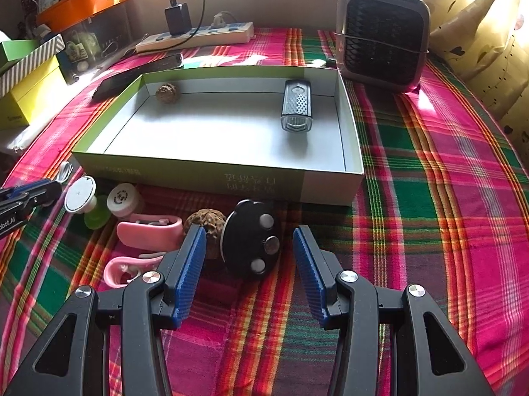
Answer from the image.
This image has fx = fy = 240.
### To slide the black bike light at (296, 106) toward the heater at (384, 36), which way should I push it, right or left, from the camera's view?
right

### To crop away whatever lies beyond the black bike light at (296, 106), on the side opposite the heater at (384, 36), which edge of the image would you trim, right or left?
left

